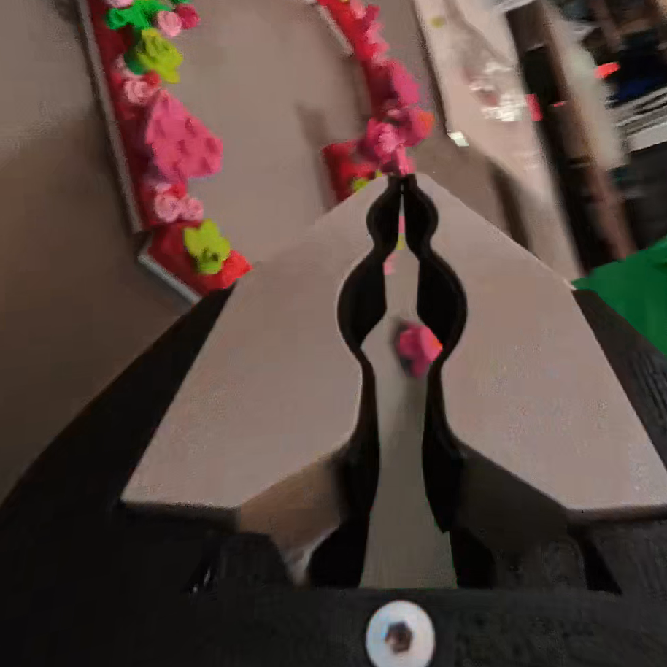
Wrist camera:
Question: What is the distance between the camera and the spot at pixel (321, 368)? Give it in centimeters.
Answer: 8.5 cm

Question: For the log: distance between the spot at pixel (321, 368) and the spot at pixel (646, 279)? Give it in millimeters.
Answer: 295 mm

